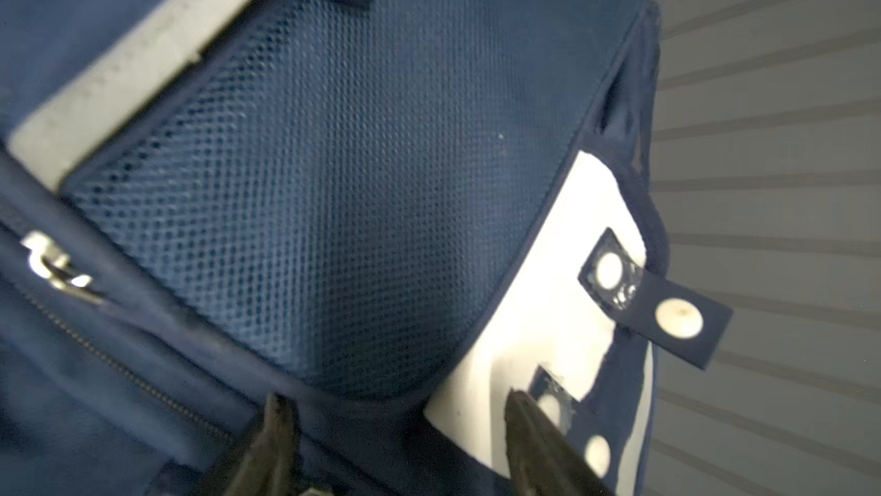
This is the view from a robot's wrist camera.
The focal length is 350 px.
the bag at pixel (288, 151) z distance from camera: 3.0 inches
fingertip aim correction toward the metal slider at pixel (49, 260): 2.5 inches to the left and 2.0 inches up
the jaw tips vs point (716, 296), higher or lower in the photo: lower
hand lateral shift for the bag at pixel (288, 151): 0.9 inches to the left
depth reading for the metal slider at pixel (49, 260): 2.5 inches
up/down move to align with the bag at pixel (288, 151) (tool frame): 2.5 inches up
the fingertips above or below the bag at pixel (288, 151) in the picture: below
